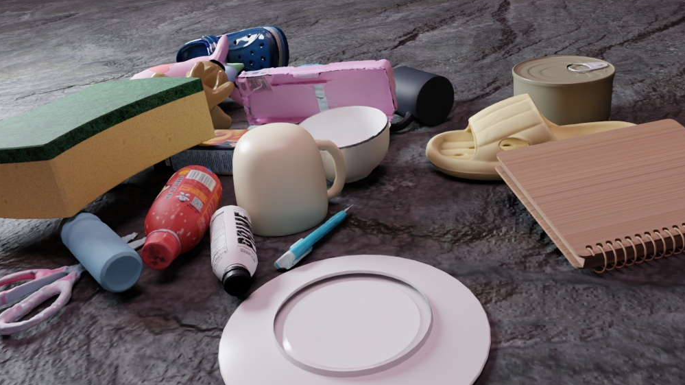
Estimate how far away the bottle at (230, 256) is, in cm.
57.9
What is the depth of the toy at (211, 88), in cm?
87.7
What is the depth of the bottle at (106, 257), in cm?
59.1
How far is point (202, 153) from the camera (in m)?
0.80
